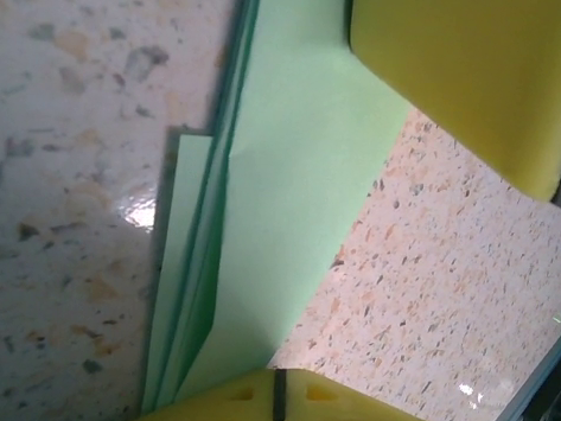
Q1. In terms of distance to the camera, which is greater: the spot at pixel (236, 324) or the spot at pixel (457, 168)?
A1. The spot at pixel (457, 168).

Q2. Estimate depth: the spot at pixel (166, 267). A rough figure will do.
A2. About 7 centimetres.

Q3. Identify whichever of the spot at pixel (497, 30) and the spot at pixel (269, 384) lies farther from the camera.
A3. The spot at pixel (269, 384).

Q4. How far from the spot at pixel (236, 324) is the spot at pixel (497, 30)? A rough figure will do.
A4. About 6 centimetres.

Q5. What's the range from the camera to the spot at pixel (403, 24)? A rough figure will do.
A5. About 7 centimetres.

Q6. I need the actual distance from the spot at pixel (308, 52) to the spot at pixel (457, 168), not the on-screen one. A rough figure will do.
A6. About 7 centimetres.

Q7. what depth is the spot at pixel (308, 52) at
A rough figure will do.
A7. About 7 centimetres.

